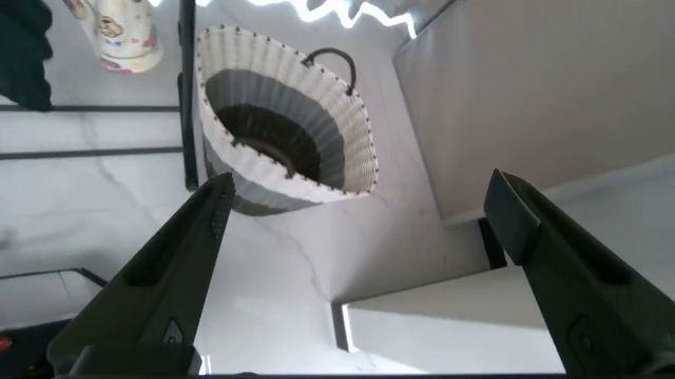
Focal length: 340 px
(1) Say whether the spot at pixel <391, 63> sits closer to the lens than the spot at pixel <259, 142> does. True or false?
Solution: False
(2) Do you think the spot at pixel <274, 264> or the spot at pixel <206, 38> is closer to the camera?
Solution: The spot at pixel <206, 38>
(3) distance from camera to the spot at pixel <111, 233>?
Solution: 38.7 inches
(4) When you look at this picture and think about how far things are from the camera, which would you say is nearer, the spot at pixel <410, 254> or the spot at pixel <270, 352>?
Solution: The spot at pixel <270, 352>
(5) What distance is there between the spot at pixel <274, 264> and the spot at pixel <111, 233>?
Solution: 19.3 inches
